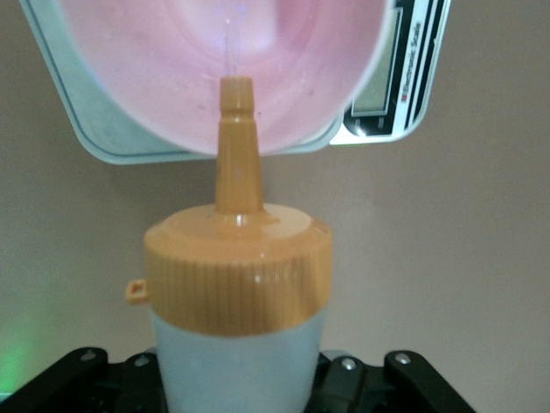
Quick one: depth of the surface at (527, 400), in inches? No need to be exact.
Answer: That's 19 inches.
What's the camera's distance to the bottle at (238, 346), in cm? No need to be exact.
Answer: Depth: 7 centimeters.
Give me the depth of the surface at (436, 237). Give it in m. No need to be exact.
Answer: The camera is 0.29 meters from the surface at (436, 237).
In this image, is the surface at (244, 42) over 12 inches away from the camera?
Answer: no
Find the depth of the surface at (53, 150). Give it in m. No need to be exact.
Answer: 0.23 meters.
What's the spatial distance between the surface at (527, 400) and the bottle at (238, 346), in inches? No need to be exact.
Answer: About 23 inches.
